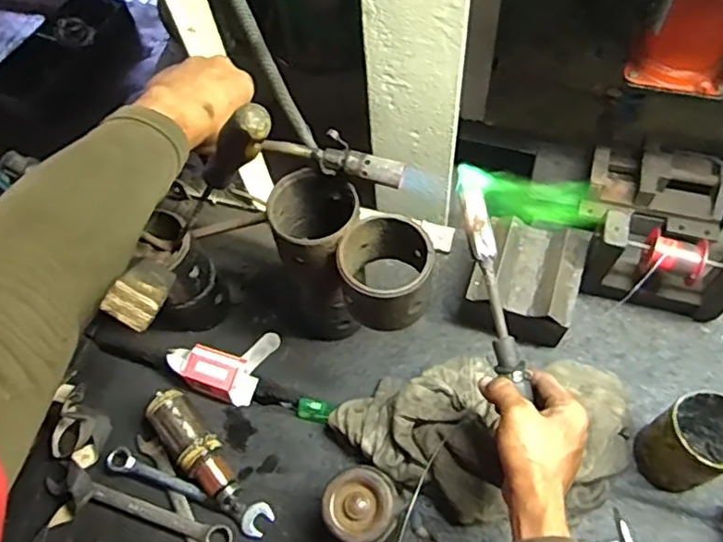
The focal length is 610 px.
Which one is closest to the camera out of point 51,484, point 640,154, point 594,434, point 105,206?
point 105,206

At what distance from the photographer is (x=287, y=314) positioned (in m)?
0.775

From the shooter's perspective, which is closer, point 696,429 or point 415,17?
point 696,429

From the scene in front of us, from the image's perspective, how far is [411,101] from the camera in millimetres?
832

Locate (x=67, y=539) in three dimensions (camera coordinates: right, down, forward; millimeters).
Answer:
(-329, 301, 688)

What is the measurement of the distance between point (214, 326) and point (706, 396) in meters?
0.573

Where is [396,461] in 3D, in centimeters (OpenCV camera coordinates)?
(3.7, 20.4, 65.0)

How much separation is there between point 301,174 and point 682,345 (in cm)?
50.6

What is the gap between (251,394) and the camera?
0.740m

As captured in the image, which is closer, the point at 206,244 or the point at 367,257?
the point at 367,257

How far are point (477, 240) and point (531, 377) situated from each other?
134mm

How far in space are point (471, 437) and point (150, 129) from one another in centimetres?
42.9

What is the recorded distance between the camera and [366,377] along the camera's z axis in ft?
2.430

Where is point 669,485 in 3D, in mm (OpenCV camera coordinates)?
(323, 224, 630)

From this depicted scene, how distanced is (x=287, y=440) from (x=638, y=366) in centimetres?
42.9

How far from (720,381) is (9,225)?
29.18 inches

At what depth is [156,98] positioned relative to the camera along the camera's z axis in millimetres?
464

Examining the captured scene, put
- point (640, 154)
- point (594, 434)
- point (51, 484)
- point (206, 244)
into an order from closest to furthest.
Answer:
1. point (594, 434)
2. point (51, 484)
3. point (206, 244)
4. point (640, 154)

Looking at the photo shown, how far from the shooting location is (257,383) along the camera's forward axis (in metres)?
0.746

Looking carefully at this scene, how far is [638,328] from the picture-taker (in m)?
0.747

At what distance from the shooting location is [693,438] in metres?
0.650

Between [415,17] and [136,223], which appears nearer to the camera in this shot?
[136,223]

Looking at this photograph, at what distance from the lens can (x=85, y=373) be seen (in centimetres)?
77.8
